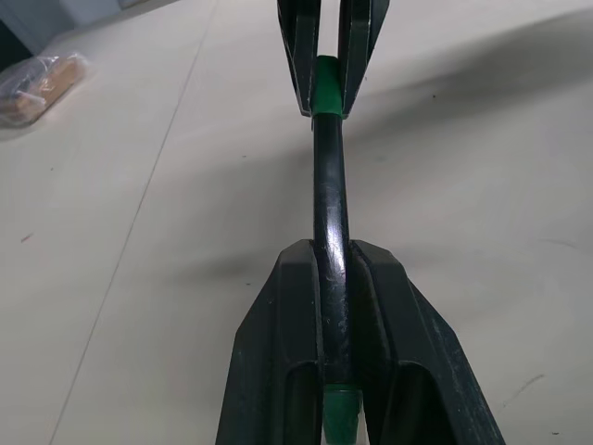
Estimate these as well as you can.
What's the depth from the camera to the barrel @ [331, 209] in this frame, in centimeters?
9.9
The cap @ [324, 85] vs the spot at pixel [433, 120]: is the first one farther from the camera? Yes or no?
no
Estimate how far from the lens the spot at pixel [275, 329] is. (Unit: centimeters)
6.4
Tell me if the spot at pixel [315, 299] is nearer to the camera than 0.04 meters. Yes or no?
no
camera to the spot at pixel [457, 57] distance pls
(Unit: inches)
10.6
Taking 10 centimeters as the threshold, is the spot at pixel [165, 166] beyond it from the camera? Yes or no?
yes
